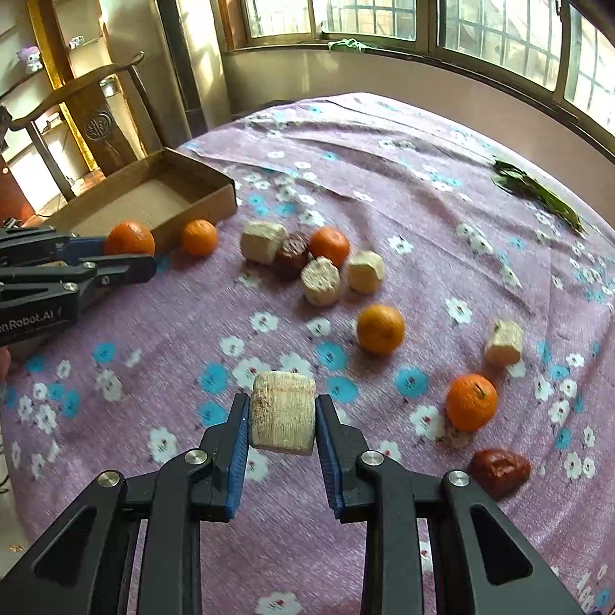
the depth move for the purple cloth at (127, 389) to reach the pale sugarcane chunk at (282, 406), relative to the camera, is closer
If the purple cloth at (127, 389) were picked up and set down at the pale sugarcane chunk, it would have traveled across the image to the right.
